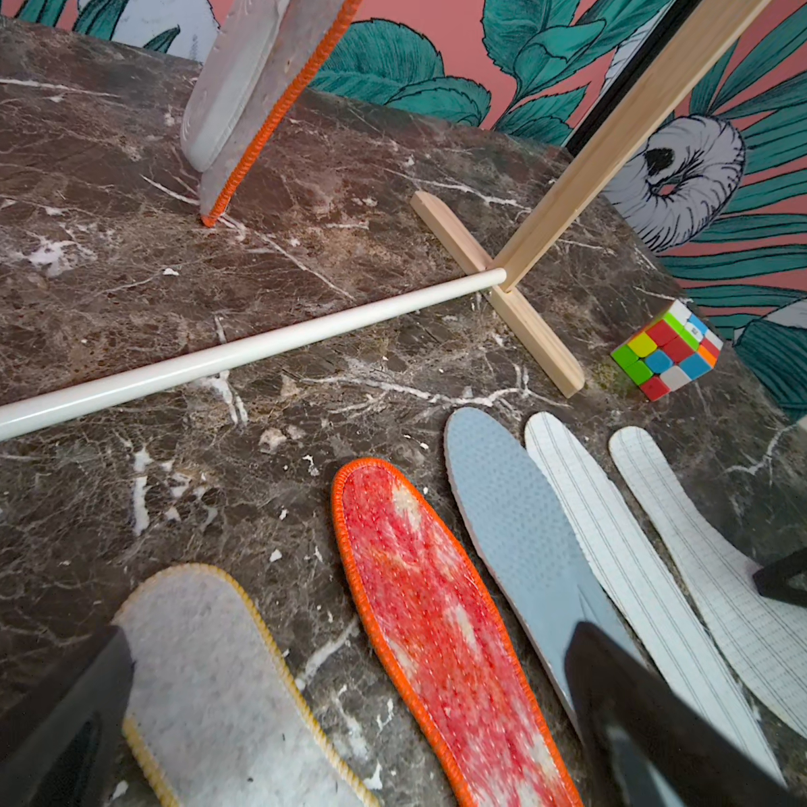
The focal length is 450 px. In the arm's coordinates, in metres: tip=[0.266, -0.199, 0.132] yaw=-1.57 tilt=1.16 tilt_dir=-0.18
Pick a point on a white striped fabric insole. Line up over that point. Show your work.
White striped fabric insole: at (793, 653)
Going straight down, the gripper lands at: (234, 700)
Offset right in the picture ~ 0.389 m
Offset up in the picture ~ 0.038 m
Picture right, in the arm's axes = (cos(yaw), sin(yaw)) = (cos(-1.57), sin(-1.57)) = (0.001, -1.000)
Picture up, in the arm's axes = (-sin(yaw), cos(yaw)) = (1.000, 0.001)
Move = offset right * picture right + offset up * picture up = 0.389 * (0.001, -1.000) + 0.038 * (1.000, 0.001) = (0.038, -0.389) m
New position = tip + move = (0.266, -0.199) + (0.038, -0.389) = (0.304, -0.588) m
Distance to move = sqrt(0.038**2 + (-0.389)**2) = 0.391 m
Lined up before the move (within 0.02 m)? 0.391 >= 0.02, so no
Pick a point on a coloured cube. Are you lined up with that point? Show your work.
Coloured cube: at (667, 355)
Going straight down, the gripper lands at: (234, 700)
Offset right in the picture ~ 0.342 m
Offset up in the picture ~ 0.249 m
Picture right, in the arm's axes = (cos(yaw), sin(yaw)) = (cos(-1.57), sin(-1.57)) = (0.001, -1.000)
Picture up, in the arm's axes = (-sin(yaw), cos(yaw)) = (1.000, 0.001)
Move = offset right * picture right + offset up * picture up = 0.342 * (0.001, -1.000) + 0.249 * (1.000, 0.001) = (0.249, -0.342) m
New position = tip + move = (0.266, -0.199) + (0.249, -0.342) = (0.515, -0.541) m
Distance to move = sqrt(0.249**2 + (-0.342)**2) = 0.423 m
Lined up (within 0.02 m)? 0.423 >= 0.02, so no
